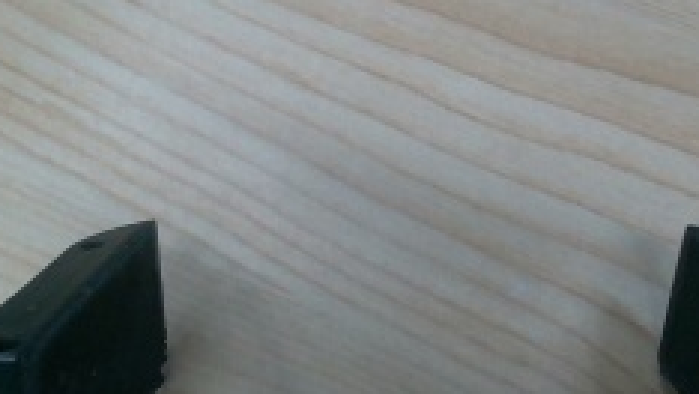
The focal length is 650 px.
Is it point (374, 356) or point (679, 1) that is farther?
point (679, 1)

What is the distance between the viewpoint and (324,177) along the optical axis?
0.12 m

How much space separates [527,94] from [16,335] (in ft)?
0.32

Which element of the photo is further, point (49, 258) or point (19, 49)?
point (19, 49)

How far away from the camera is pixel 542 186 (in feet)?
0.38

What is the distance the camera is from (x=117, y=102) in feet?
0.41

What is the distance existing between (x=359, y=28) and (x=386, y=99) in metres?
0.02

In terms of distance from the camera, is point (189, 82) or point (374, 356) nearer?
point (374, 356)

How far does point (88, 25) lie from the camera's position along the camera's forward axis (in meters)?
0.14

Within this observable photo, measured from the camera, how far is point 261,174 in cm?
11.8

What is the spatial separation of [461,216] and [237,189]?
4.0 centimetres

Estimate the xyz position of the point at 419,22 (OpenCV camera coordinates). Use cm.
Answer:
(1.4, -3.6, 13.6)

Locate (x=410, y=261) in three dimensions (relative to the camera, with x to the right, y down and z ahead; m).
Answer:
(0.010, 0.011, 0.110)

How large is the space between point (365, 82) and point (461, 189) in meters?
0.03

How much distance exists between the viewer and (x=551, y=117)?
0.12 meters

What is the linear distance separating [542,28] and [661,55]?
2.4 cm

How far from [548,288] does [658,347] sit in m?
0.02

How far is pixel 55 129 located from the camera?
0.12 m

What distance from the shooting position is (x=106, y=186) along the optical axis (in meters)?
0.12

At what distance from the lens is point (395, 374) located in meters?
0.10

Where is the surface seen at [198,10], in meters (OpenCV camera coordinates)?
(-0.032, -0.039, 0.138)
